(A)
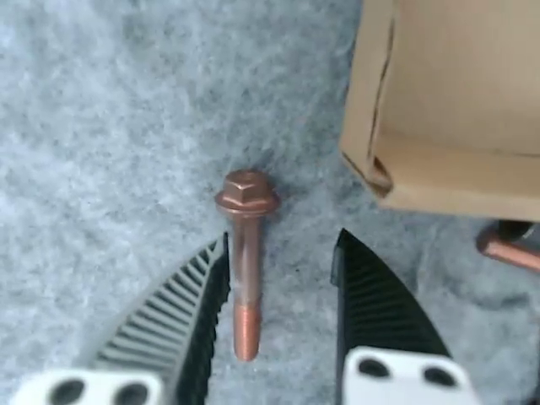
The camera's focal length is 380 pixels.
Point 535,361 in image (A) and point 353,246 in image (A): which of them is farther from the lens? Between point 353,246 in image (A) and point 535,361 in image (A), the one that lies farther from the camera is point 535,361 in image (A).
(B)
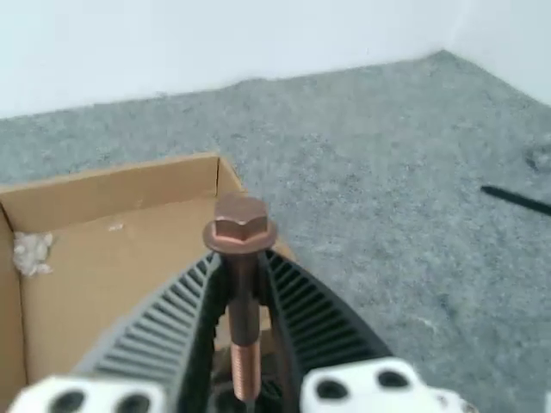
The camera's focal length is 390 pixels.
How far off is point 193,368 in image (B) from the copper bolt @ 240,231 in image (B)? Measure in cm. Measured point to point, the copper bolt @ 240,231 in image (B) and point 193,368 in image (B) are 3.8 centimetres apart.
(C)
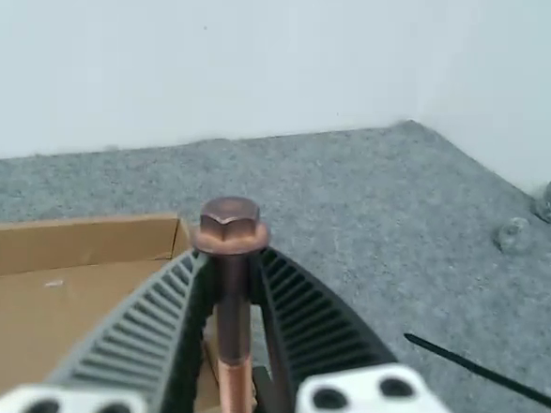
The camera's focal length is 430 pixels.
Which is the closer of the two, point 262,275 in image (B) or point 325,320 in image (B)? Looking at point 262,275 in image (B) and point 325,320 in image (B), the camera sits closer to point 325,320 in image (B).
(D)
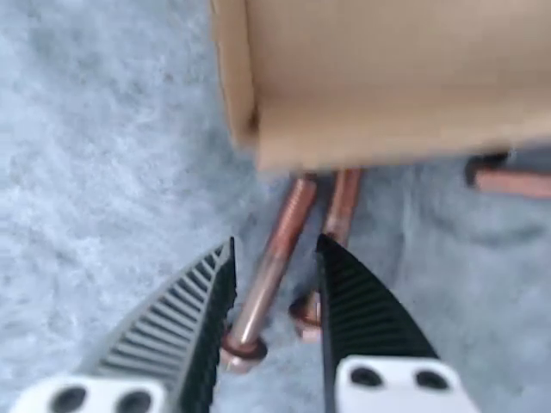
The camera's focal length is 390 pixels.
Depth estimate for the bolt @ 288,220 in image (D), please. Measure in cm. The depth of the bolt @ 288,220 in image (D) is 12.7 centimetres.
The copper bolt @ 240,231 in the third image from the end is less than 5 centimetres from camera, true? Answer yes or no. no
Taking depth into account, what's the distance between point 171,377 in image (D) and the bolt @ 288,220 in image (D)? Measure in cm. As the crow flies, point 171,377 in image (D) to the bolt @ 288,220 in image (D) is 6.3 centimetres.
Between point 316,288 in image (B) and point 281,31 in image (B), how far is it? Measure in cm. The vector from point 281,31 in image (B) to point 316,288 in image (B) has a length of 51.0 centimetres.
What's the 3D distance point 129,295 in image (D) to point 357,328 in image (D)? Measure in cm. Straight-line distance, point 129,295 in image (D) to point 357,328 in image (D): 9.3 centimetres.
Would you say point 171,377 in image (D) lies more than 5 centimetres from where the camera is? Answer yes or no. yes
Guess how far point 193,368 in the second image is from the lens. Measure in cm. Along the camera's viewing axis, point 193,368 in the second image is 8.2 centimetres out.
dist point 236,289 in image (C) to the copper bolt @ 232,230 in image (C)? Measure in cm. The estimated distance from the copper bolt @ 232,230 in image (C) to point 236,289 in image (C) is 1.8 centimetres.
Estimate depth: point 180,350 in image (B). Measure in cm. The camera is separated from point 180,350 in image (B) by 8.2 centimetres.
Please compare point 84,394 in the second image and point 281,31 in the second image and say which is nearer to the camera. Of point 84,394 in the second image and point 281,31 in the second image, the shallower in depth is point 84,394 in the second image.
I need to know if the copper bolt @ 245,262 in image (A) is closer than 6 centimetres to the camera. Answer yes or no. no
